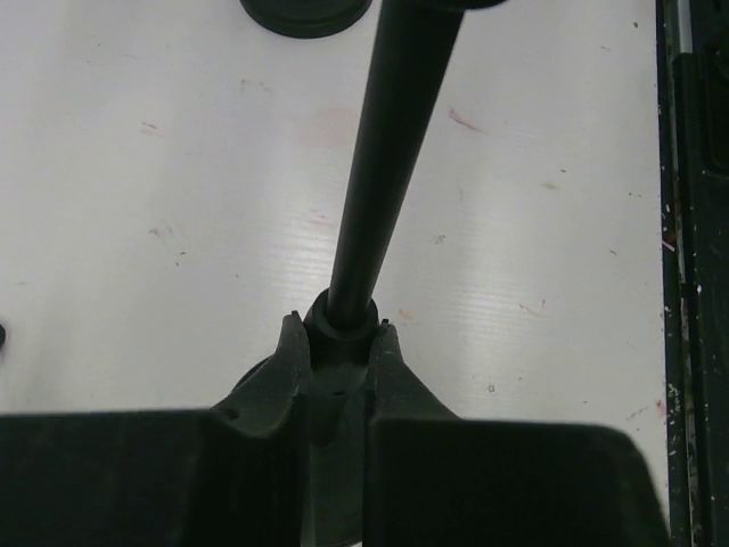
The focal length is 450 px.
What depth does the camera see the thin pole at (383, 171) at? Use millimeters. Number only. 82
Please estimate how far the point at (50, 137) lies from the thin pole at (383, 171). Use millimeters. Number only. 346
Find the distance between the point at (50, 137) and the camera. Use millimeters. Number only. 322
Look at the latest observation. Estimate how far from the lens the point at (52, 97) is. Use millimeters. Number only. 331
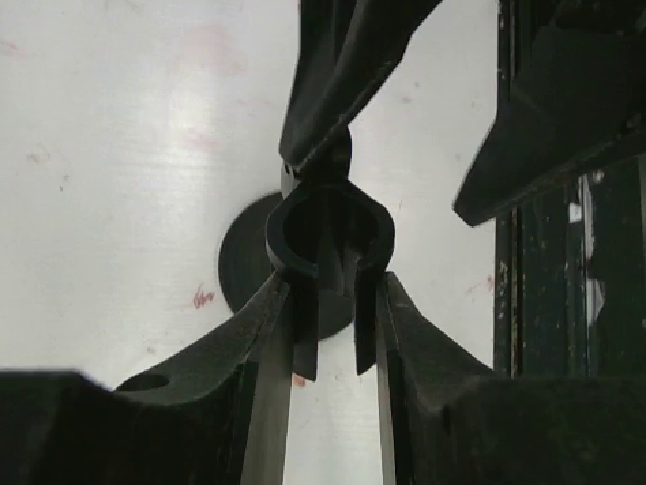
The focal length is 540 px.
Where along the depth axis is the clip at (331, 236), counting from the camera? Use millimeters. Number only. 154
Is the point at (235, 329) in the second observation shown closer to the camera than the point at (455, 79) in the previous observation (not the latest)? Yes
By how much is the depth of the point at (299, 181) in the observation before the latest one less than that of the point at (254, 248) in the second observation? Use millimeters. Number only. 73
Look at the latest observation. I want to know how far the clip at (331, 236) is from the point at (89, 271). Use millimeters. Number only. 285
